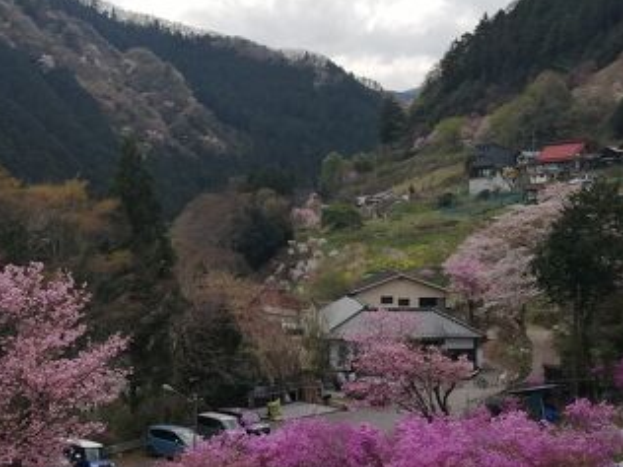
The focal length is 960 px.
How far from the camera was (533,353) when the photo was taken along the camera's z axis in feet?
136

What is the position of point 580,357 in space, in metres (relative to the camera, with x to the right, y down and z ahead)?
(9.39, 4.34, 33.46)

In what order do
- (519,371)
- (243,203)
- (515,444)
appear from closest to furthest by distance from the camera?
(515,444) → (519,371) → (243,203)

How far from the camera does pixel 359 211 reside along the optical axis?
78.7 meters

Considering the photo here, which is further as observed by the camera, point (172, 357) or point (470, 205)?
point (470, 205)

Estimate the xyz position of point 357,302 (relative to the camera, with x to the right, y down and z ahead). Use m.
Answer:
(2.38, 3.55, 49.38)

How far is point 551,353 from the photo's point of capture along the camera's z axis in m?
42.4

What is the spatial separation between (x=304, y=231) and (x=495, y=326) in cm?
2774

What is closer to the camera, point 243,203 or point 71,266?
point 71,266

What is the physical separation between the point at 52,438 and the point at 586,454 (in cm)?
1069

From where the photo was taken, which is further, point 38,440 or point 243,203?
point 243,203

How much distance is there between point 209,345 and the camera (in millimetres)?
35026

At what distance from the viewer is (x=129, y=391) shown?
34.2m

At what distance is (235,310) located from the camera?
36.3 metres

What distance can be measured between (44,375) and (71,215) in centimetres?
2277

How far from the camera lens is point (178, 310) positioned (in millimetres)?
34869

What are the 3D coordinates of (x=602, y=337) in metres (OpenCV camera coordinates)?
(10.14, 3.65, 33.52)

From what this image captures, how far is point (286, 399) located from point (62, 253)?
10.6 metres

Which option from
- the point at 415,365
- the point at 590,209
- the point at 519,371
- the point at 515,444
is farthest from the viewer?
the point at 519,371

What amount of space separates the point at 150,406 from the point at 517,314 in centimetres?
1687

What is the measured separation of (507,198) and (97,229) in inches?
1619

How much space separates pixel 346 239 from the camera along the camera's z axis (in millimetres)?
68481

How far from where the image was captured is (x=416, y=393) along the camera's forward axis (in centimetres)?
2708
